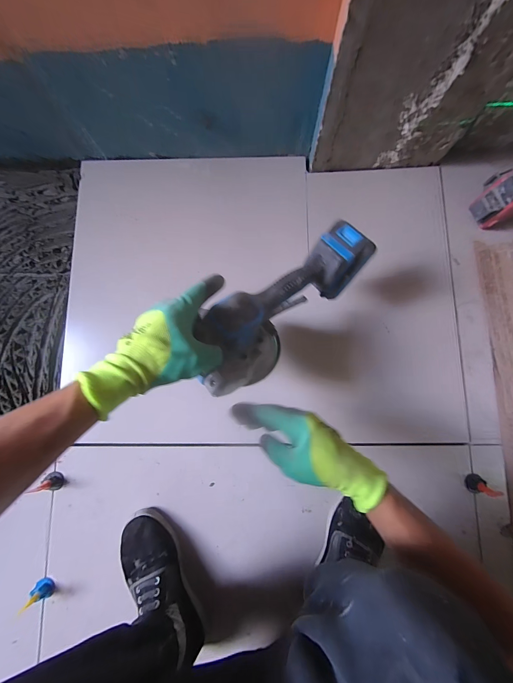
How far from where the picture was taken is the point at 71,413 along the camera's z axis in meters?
0.230

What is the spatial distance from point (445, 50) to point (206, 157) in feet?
1.408

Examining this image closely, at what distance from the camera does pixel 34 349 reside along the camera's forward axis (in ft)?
1.863

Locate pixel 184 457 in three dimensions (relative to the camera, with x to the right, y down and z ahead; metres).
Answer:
(-0.138, 0.225, 0.527)

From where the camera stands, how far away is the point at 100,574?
1.621 feet

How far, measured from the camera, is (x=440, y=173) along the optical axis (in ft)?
1.908

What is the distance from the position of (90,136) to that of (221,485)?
2.407 ft

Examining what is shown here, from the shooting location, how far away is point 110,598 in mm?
481

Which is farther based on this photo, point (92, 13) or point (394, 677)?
point (92, 13)

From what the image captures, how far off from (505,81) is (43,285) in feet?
2.959

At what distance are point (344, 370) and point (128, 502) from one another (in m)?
0.494

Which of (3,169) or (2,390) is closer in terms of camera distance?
(2,390)

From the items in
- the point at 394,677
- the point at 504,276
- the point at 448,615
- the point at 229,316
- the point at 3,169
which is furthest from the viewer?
the point at 3,169

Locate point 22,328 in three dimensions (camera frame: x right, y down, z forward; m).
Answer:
(-0.493, -0.028, 0.573)

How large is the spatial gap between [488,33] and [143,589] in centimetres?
93.5

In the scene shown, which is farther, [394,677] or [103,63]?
[103,63]

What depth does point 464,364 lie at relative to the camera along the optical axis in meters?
0.532

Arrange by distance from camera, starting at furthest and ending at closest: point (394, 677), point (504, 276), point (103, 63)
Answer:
point (504, 276) > point (103, 63) > point (394, 677)

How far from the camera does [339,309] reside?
0.544 meters

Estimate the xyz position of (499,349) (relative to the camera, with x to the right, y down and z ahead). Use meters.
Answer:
(0.473, 0.016, 0.531)

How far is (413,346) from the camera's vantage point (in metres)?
0.540

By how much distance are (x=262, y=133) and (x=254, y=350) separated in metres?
0.447

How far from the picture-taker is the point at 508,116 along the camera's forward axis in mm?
509
